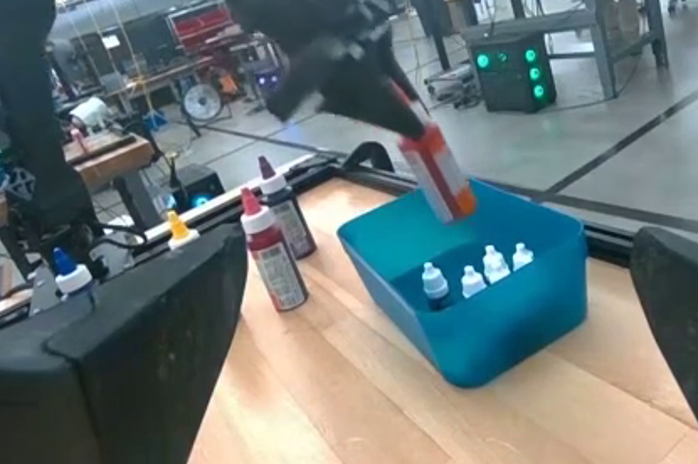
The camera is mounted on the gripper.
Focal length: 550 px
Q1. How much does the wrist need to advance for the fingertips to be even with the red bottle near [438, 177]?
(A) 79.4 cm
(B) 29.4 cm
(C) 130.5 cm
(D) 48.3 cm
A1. B

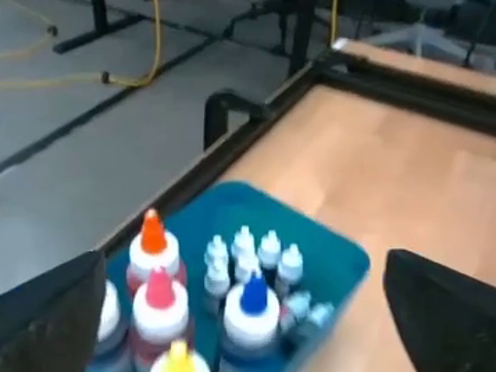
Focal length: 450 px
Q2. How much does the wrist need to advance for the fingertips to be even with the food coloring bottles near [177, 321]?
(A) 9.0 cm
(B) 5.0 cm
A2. A

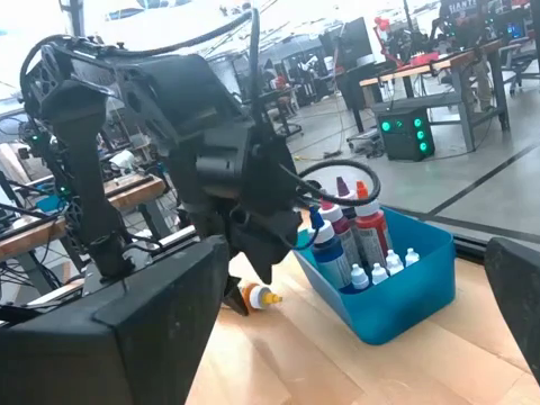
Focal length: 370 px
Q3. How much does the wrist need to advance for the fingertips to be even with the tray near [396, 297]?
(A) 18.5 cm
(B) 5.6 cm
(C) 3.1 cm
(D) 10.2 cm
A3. A

